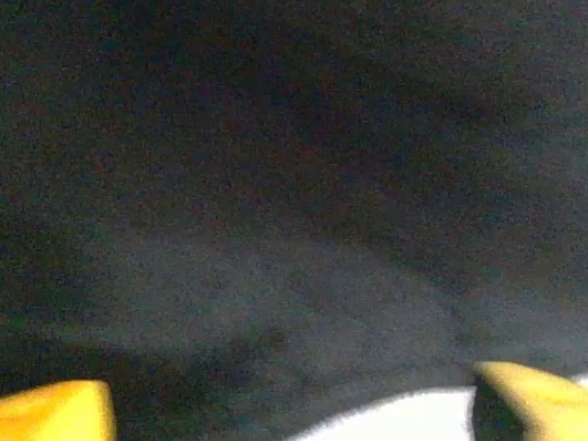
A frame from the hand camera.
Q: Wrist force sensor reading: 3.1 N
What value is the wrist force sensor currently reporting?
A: The wrist force sensor is reporting 3.1 N.
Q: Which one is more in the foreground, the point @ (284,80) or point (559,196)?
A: point @ (284,80)
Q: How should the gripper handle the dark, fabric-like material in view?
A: If it is indeed loose fabric, the gripper should pinch a fold or edge gently and lift slowly to avoid snagging it.
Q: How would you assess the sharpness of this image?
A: The image is blurry and grainy, with little fine detail visible.
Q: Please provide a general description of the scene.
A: A dark, soft-looking surface resembling fabric fills most of the view. A bright white area is visible along the lower edge, and yellow-orange gripper fingertips appear in the two bottom corners.
